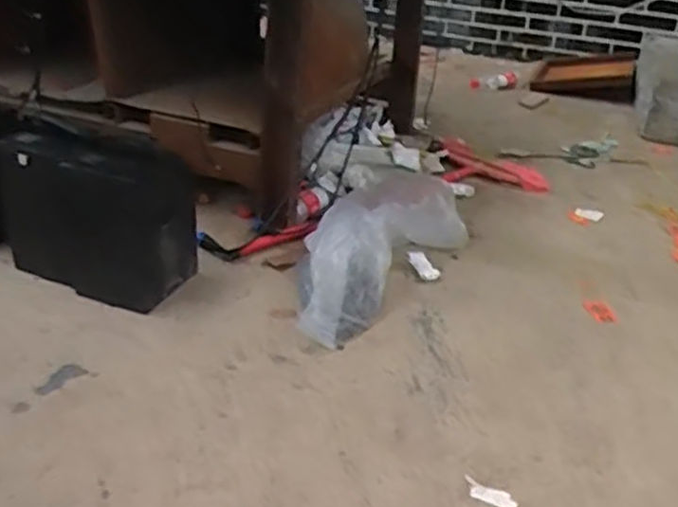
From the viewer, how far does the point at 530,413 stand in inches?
45.19

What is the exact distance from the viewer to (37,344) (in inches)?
47.72

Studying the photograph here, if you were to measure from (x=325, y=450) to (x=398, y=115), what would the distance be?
4.361 ft

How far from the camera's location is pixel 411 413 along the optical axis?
3.752 ft

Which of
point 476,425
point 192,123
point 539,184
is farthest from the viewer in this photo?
point 539,184

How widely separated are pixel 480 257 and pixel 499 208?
0.259m

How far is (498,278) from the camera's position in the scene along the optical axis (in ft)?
5.071

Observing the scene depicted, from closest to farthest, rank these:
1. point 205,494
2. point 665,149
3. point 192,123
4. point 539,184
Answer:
1. point 205,494
2. point 192,123
3. point 539,184
4. point 665,149

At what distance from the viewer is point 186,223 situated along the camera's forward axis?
1338 mm

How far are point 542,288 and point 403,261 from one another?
0.302m

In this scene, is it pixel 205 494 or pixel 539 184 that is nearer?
pixel 205 494

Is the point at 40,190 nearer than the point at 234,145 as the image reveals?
Yes

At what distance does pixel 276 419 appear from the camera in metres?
1.105

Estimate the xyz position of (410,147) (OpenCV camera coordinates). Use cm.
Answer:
(19.6, -29.3, 200.4)

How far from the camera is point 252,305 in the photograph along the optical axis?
4.435ft

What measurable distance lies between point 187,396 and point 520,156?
1342mm

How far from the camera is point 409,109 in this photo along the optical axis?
2.163 m

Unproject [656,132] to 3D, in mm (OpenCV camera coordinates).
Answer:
(992, -379, 2234)

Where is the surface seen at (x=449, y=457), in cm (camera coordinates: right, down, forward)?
(16.3, 29.9, 106.8)

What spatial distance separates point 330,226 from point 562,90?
1620mm

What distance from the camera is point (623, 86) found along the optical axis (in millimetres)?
2699

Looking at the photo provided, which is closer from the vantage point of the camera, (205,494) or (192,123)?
(205,494)

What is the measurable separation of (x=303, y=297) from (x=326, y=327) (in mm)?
99
